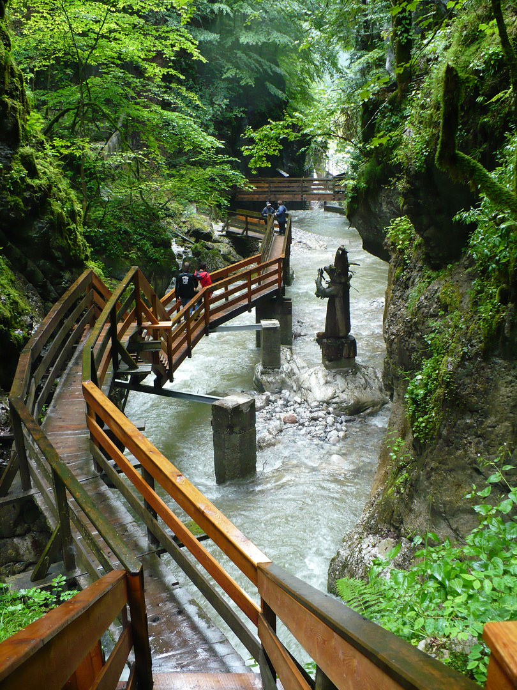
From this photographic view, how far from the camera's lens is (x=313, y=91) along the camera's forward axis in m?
29.2

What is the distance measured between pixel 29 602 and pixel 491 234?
4.85m

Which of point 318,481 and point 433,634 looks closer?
point 433,634

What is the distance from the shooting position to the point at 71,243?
28.5ft

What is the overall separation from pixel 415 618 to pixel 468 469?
7.65 ft

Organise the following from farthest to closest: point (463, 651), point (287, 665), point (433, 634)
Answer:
point (463, 651) → point (433, 634) → point (287, 665)

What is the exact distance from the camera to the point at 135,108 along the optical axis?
13555mm

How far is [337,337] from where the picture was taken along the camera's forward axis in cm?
1151

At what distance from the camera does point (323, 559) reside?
6223mm

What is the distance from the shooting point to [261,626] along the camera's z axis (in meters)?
1.88

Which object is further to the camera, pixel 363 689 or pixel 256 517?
pixel 256 517

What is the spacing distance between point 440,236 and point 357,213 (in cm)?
605

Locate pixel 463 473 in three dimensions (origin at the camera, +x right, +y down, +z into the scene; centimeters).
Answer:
(197, 124, 431)

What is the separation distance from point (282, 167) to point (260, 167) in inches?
93.4

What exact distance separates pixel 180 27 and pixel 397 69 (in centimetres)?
971

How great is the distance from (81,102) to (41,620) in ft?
46.6

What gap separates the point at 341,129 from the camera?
1666 centimetres

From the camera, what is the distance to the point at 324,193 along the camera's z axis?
2964 cm

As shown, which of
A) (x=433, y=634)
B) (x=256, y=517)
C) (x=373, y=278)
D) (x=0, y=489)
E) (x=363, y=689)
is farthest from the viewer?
(x=373, y=278)

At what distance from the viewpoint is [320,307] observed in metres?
18.2

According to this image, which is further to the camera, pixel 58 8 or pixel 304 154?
pixel 304 154

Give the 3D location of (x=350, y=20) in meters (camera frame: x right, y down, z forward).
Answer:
(2.12, -7.47, 10.34)

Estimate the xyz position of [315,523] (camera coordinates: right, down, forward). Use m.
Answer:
(0.89, 2.78, 7.00)
